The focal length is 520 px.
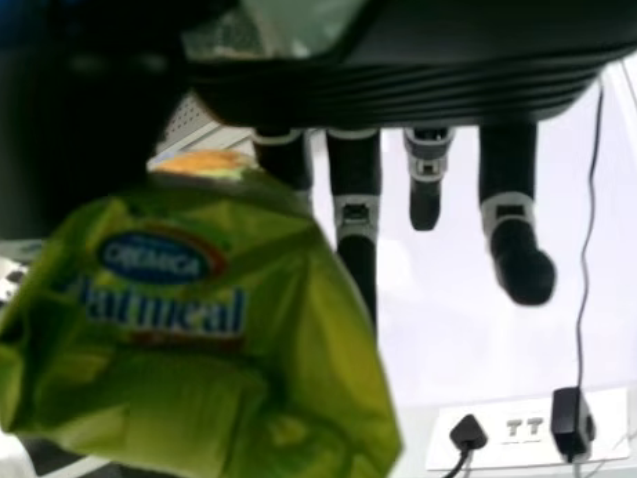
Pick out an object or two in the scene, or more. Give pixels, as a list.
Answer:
- green packet (207, 359)

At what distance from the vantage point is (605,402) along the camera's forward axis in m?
0.443

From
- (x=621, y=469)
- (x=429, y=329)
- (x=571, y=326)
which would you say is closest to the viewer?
(x=621, y=469)

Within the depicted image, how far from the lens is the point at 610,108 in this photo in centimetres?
53.6

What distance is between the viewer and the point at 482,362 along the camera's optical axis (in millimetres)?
569

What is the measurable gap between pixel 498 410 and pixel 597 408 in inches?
4.29

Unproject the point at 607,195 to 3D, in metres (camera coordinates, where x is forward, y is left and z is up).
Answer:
(0.522, -0.318, 0.051)

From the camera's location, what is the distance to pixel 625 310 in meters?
0.485

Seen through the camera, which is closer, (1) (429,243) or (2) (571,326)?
(2) (571,326)

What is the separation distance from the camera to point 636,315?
1.562 feet

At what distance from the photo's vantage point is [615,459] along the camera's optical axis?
39.1 cm

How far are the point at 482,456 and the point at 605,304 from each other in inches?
8.21

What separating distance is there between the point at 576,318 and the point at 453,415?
6.87 inches

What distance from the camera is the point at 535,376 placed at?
527 mm

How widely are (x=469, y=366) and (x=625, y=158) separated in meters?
0.301

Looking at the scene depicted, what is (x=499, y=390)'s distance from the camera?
1.796ft

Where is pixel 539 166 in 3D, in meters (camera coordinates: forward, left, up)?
(0.599, -0.269, 0.092)
